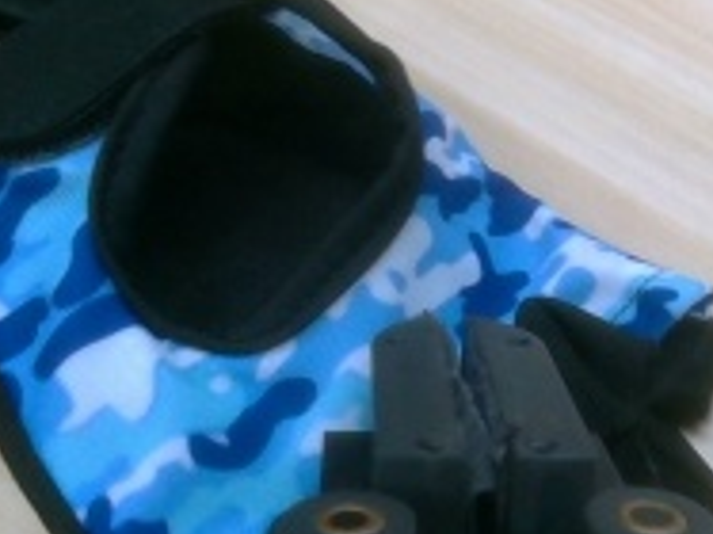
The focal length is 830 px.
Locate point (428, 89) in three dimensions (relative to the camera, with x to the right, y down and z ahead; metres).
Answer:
(0.018, -0.044, 0.210)

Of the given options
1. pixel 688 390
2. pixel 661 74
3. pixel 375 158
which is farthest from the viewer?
pixel 661 74

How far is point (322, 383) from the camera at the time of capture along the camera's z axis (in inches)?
4.15

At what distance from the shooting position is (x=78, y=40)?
12.3 cm

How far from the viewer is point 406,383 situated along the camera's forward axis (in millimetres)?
85

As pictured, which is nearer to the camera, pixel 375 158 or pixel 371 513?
pixel 371 513

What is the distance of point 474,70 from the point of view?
20.9cm

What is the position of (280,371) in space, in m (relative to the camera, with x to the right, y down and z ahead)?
(-0.010, 0.014, 0.109)

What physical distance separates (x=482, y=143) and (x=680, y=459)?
90mm

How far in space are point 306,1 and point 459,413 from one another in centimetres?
7.4

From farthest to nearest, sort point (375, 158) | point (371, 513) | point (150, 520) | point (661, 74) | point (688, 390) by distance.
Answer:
point (661, 74)
point (688, 390)
point (375, 158)
point (150, 520)
point (371, 513)

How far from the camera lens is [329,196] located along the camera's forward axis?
0.406ft

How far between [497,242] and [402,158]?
26 millimetres

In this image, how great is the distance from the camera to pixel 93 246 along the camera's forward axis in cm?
11.0

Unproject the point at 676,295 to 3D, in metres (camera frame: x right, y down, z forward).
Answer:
(0.049, 0.004, 0.126)

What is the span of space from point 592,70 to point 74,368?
0.145m

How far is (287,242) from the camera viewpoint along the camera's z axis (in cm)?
11.9

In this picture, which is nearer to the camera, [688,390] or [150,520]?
[150,520]

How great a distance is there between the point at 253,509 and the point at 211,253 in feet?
0.118

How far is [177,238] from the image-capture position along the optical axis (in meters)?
0.116

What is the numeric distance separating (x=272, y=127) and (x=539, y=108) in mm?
91

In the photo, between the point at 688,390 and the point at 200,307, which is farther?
the point at 688,390

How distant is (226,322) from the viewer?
0.362ft
